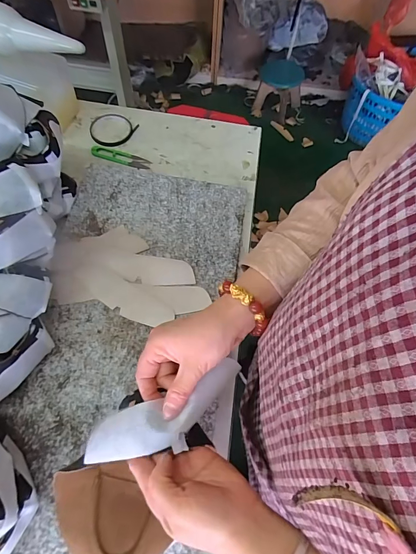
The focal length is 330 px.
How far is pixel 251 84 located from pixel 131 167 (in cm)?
145.7

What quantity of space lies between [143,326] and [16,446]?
215 millimetres

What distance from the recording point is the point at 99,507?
0.37m

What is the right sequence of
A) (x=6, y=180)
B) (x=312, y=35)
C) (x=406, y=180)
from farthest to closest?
(x=312, y=35) > (x=6, y=180) > (x=406, y=180)

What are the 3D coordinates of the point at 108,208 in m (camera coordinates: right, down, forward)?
(-0.174, -0.119, 0.585)

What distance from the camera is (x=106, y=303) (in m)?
0.51

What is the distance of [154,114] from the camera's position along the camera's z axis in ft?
2.34

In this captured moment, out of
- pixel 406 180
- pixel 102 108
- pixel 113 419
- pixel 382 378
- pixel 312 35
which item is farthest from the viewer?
pixel 312 35

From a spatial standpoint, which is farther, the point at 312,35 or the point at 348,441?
the point at 312,35

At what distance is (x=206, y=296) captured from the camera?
52.3 cm

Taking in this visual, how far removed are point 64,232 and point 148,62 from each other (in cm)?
156.0

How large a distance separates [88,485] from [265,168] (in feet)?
5.19

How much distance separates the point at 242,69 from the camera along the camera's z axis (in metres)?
1.77

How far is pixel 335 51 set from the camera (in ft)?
5.80

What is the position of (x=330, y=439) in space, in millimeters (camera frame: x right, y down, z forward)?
(63, 84, 172)

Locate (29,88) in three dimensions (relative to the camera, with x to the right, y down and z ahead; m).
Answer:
(-0.321, -0.341, 0.603)

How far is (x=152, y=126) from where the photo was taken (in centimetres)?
70.4

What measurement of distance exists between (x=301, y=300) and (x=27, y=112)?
0.44 meters

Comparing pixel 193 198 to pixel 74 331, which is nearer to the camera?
pixel 74 331

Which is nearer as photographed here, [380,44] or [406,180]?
[406,180]

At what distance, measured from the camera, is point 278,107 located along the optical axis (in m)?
1.74

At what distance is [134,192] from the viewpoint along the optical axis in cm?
60.3

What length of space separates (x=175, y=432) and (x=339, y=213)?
0.26 m
